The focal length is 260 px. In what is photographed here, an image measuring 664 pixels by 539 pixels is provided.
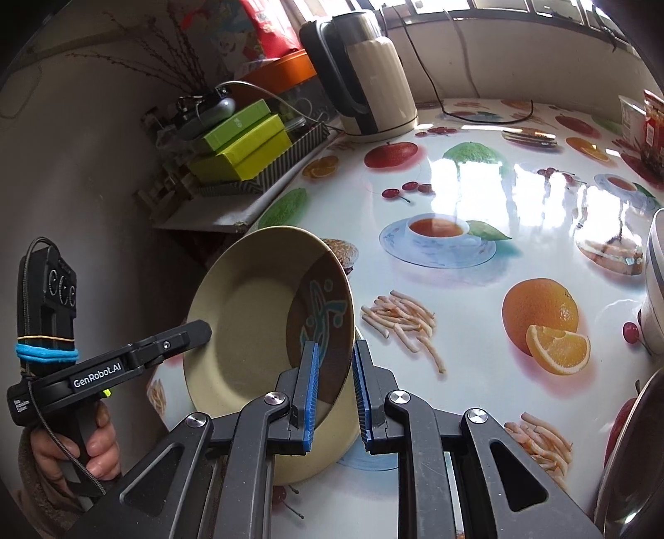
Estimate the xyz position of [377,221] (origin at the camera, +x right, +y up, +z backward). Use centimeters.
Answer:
(4.8, 6.2, -25.8)

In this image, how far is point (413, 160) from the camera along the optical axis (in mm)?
305

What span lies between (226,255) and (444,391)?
0.605ft

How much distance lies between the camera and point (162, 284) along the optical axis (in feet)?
2.959

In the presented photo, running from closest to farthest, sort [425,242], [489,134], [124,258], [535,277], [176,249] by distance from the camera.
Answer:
[535,277], [425,242], [489,134], [124,258], [176,249]

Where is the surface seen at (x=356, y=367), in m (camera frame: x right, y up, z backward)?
(0.010, -0.036, -0.101)

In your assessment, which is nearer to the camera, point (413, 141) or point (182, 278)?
point (413, 141)

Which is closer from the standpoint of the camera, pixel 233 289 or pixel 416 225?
pixel 233 289

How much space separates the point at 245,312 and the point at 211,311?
0.036m

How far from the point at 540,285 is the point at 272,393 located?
192 millimetres

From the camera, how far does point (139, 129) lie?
639 millimetres

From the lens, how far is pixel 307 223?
0.308 m

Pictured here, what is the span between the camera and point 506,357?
132mm

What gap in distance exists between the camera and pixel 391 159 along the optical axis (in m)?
0.327

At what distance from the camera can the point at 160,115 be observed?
0.670m

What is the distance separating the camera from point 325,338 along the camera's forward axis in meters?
0.128

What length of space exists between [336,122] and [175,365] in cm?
62.1

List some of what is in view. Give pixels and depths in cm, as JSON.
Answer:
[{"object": "kettle", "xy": [365, 79], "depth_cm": 29.9}, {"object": "fruit-print table", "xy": [477, 324], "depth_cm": 15.5}]
